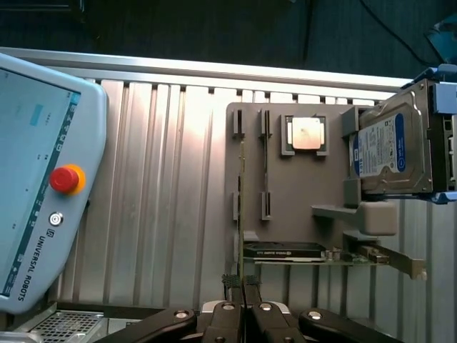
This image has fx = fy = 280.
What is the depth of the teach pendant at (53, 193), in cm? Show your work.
True span ≈ 26.0 cm
Edges: (53, 70), (53, 281)
Apparent span = 281 - 70 = 211 px
Distance = focal length · true span / apparent span = 280 · 26.0 / 211 = 34.5 cm
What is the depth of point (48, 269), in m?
0.334
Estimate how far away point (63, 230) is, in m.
0.337
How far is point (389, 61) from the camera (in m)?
1.349
